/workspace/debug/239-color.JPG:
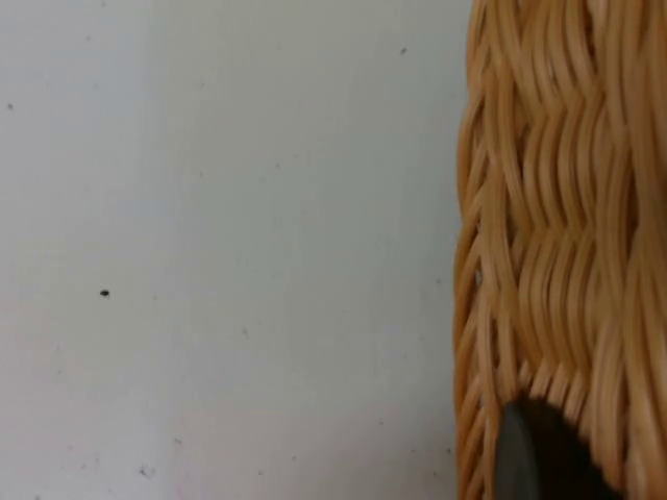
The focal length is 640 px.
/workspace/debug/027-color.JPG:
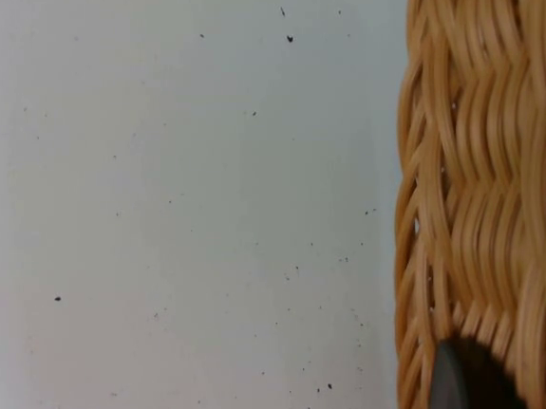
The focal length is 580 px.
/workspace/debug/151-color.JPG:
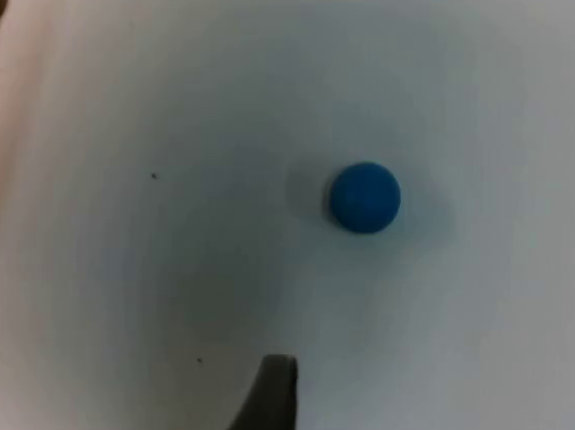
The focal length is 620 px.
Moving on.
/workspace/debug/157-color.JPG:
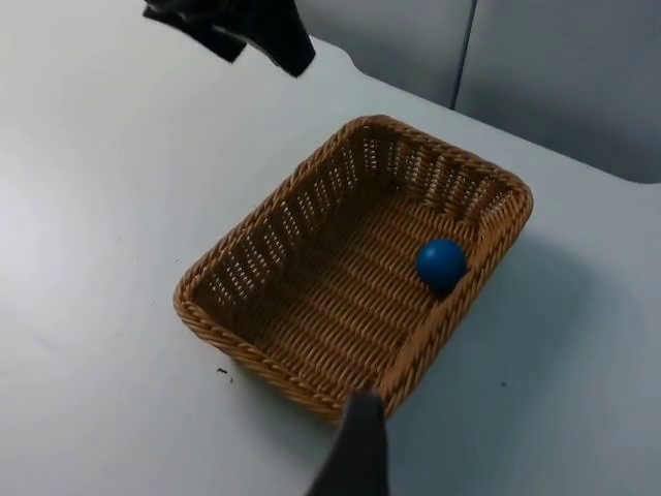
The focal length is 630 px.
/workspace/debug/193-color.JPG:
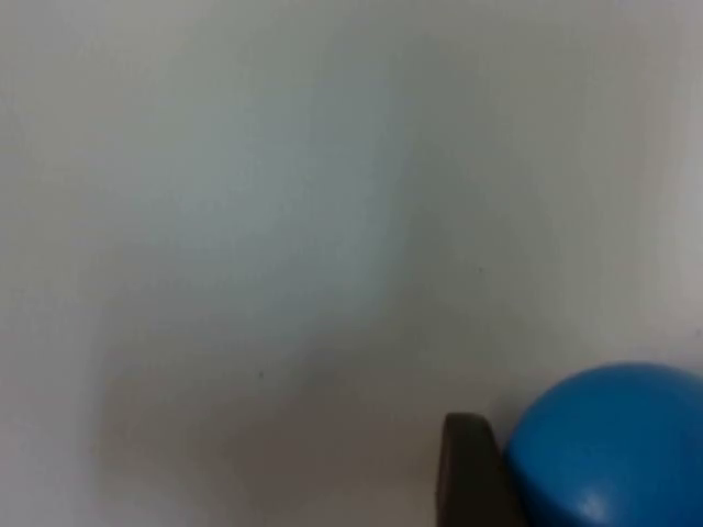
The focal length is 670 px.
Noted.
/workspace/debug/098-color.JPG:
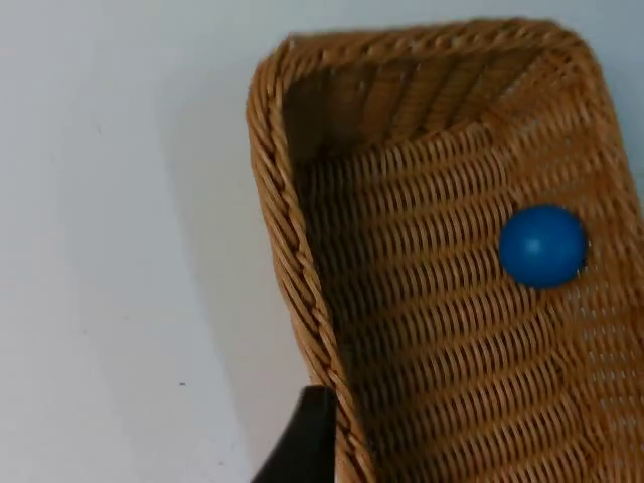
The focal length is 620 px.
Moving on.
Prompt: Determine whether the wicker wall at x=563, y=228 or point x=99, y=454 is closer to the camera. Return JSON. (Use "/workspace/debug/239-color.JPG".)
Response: {"estimate": "wicker wall at x=563, y=228"}

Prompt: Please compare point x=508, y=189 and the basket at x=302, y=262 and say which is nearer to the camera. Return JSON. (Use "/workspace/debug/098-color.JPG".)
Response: {"estimate": "basket at x=302, y=262"}

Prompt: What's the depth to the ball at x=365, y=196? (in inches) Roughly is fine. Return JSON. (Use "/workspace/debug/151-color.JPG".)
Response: {"estimate_in": 15}

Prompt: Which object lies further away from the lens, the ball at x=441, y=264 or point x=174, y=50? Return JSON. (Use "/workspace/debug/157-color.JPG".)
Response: {"estimate": "point x=174, y=50"}

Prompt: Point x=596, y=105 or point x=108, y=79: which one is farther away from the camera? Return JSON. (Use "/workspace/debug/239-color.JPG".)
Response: {"estimate": "point x=108, y=79"}

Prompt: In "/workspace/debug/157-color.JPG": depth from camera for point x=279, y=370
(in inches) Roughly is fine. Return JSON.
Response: {"estimate_in": 18}

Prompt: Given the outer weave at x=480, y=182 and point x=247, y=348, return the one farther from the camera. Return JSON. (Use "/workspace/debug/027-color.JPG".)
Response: {"estimate": "point x=247, y=348"}

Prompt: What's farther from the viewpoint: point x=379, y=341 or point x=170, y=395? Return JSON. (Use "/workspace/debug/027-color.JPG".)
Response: {"estimate": "point x=379, y=341"}

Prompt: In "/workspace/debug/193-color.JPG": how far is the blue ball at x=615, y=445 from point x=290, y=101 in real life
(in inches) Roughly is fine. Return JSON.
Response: {"estimate_in": 3}

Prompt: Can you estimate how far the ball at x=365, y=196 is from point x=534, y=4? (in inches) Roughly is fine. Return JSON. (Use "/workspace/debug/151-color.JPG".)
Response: {"estimate_in": 8}

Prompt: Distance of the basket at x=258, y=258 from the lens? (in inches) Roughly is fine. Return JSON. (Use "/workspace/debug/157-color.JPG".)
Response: {"estimate_in": 21}

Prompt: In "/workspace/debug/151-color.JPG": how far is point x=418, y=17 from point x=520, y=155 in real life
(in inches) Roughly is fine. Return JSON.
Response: {"estimate_in": 5}

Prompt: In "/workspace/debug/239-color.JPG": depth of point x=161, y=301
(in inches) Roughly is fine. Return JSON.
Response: {"estimate_in": 6}

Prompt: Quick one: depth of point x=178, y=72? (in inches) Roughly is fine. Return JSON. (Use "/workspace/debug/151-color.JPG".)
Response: {"estimate_in": 17}

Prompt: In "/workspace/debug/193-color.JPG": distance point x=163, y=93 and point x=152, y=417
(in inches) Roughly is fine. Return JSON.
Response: {"estimate_in": 3}

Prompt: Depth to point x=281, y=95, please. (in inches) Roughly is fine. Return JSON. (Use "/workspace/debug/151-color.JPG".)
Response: {"estimate_in": 17}

